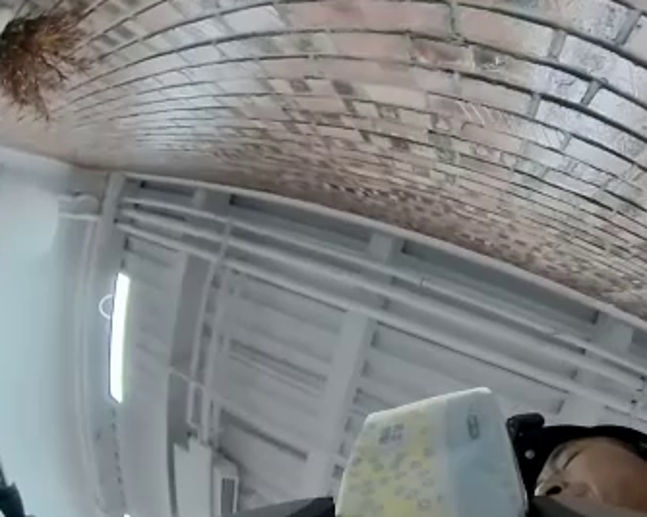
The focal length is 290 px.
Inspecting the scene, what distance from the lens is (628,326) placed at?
116.7cm

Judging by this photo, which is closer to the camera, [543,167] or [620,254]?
[543,167]

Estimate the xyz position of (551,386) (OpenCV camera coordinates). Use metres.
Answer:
(1.599, 0.849, 1.508)

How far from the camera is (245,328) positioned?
2.647 m

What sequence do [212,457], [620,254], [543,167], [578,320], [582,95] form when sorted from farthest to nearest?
1. [212,457]
2. [578,320]
3. [620,254]
4. [543,167]
5. [582,95]

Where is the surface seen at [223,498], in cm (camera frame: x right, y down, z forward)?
(-106.1, 202.4, 211.7)

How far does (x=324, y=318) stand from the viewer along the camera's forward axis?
233.7 cm

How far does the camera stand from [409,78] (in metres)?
0.454

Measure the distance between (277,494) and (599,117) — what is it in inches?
125.83

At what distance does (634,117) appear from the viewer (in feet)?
0.794

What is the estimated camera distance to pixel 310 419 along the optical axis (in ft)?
7.362

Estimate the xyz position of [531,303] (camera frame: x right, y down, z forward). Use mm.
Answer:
(1445, 245, 1701)

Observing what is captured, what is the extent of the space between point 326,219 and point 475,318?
144.2cm

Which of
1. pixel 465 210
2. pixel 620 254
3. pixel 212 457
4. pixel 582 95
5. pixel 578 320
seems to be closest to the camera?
pixel 582 95

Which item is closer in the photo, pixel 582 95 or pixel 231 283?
pixel 582 95

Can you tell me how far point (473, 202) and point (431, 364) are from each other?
1.493m

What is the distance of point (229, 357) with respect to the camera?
2.678 metres

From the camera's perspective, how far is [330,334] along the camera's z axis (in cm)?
229.2

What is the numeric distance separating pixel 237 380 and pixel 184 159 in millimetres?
1865

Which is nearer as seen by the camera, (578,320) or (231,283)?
(578,320)

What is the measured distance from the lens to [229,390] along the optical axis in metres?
2.634

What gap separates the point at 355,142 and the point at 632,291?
1132mm

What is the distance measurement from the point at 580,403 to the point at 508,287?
0.982 m
